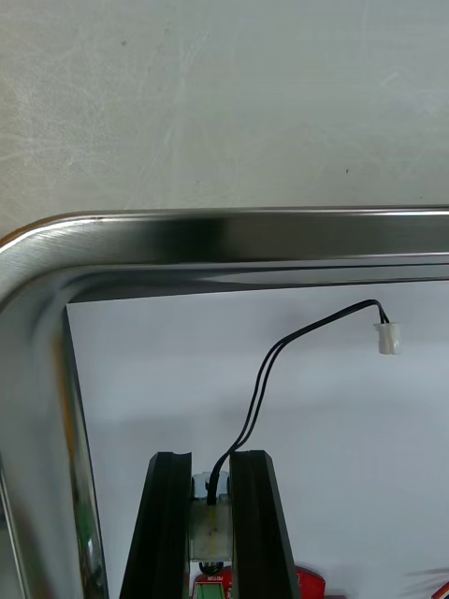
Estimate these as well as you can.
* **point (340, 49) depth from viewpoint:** 10.3 cm.
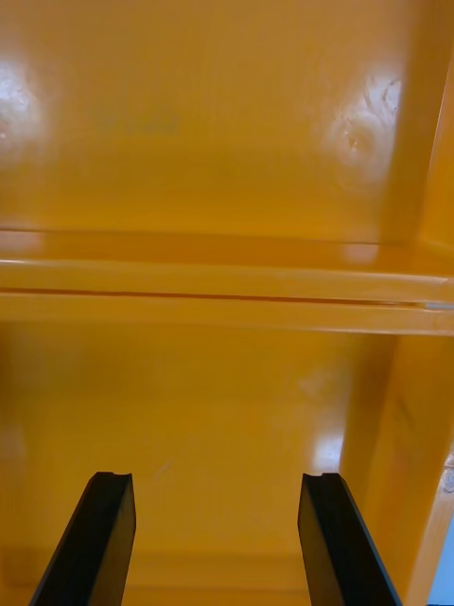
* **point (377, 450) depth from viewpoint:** 28.3 cm.
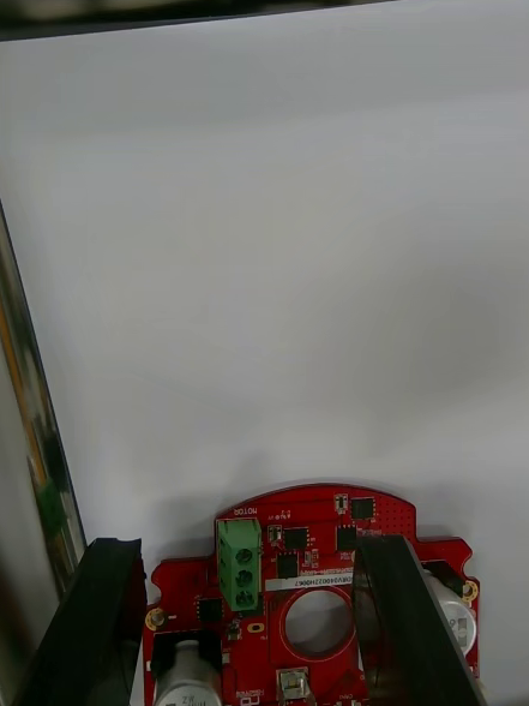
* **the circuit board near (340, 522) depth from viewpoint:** 12.7 cm.
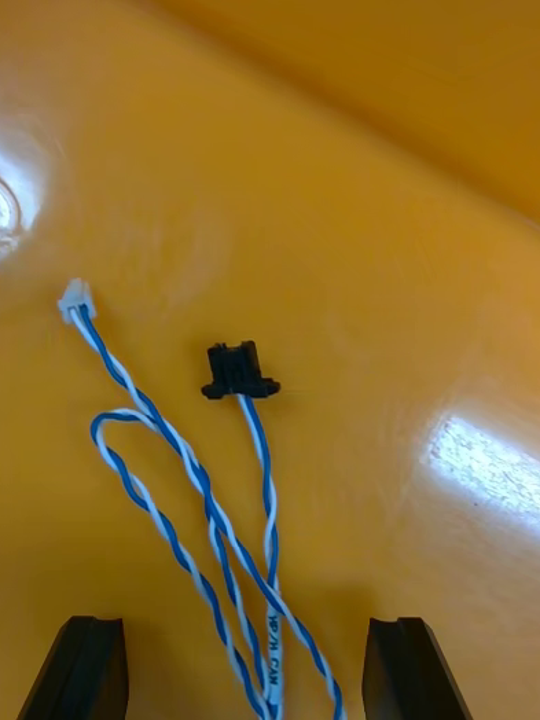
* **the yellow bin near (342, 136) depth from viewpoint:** 11.2 cm.
